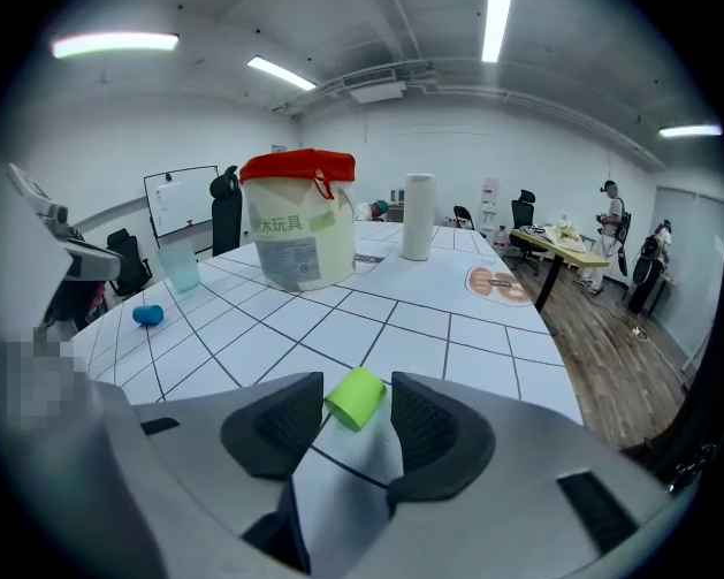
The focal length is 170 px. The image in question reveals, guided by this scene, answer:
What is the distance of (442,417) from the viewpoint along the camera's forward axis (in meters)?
0.062

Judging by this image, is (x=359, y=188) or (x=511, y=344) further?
(x=359, y=188)

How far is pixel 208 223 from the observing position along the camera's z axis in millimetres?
2284

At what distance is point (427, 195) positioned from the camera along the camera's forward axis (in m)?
0.294

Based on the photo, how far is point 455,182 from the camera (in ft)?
8.625

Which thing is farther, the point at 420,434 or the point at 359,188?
the point at 359,188

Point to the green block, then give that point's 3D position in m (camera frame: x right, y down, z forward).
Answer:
[356, 398], at (-0.003, 0.066, 0.095)

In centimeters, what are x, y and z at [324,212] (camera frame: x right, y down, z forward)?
(-5.0, -10.3, 21.7)

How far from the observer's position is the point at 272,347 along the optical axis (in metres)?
0.162

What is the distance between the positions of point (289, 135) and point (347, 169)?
487.7cm

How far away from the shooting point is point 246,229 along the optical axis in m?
2.931

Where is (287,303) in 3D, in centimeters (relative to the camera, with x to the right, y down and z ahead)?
(-10.5, 1.9, 23.2)

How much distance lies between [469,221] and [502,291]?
2903 millimetres

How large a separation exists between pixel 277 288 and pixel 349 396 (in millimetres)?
218

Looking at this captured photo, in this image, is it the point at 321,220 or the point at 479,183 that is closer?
the point at 321,220

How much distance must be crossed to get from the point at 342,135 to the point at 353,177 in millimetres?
4280

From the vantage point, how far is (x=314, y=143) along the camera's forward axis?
10.976ft

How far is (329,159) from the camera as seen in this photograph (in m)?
0.188
